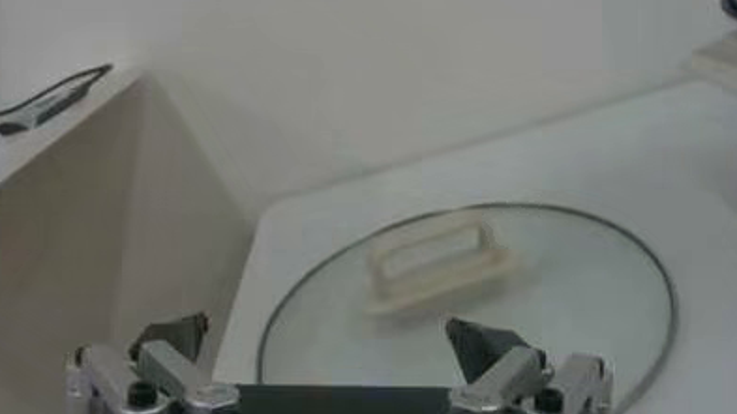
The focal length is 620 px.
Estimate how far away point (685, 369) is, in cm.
32.4
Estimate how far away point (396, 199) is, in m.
0.62
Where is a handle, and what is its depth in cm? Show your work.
Pixel: (458, 270)
Edge pixels: (421, 221), (445, 294)
Apparent span = sqrt((445 - 421)^2 + (294 - 221)^2) = 77 px
Real span: about 5.1 cm
Distance from the camera = focal length * real span / apparent span = 620 * 5.1 / 77 = 41.1 cm
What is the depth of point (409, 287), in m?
0.43
